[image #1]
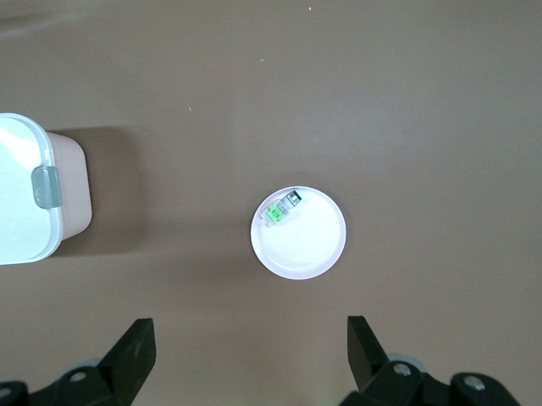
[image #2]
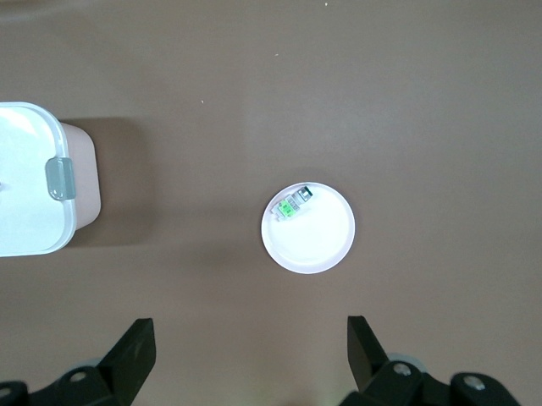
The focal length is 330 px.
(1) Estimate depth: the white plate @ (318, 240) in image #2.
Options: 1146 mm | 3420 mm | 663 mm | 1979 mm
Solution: 663 mm
